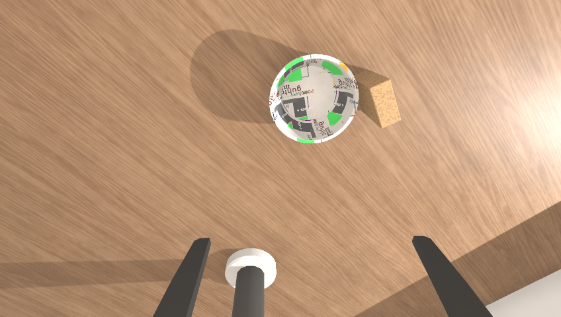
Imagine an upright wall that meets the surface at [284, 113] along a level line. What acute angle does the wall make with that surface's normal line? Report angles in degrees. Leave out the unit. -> 64
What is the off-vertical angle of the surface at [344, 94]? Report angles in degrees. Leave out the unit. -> 22
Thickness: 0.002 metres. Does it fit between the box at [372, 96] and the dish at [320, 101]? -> yes
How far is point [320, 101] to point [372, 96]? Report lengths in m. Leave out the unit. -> 0.084
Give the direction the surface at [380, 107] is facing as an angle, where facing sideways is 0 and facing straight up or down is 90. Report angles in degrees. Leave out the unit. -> 89
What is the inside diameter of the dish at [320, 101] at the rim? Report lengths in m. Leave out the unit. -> 0.097
